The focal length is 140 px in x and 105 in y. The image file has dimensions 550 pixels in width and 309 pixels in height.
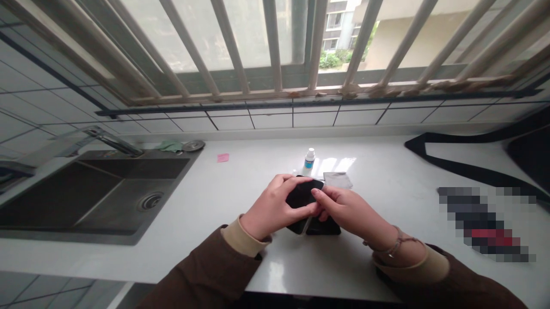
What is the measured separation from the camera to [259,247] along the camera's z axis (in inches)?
9.03

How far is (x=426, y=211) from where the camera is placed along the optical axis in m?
0.334

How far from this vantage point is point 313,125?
514 millimetres

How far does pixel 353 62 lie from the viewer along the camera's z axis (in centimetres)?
34.8

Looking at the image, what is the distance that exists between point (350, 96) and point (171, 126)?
653 mm

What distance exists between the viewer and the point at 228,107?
46.0cm

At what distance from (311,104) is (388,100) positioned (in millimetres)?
229

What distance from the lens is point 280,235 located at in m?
0.296

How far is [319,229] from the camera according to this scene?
28.9 cm

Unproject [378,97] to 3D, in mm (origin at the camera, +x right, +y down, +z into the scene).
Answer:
(292, -227, 407)

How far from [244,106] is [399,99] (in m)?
0.478

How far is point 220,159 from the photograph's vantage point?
1.656 ft

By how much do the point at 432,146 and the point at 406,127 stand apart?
0.393ft

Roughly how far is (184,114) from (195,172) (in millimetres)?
334

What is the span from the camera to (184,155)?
53.8 centimetres

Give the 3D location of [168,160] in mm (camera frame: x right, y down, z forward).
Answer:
(-458, 30, 569)

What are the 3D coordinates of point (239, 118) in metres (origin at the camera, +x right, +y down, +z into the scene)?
(-0.147, -0.178, 0.506)
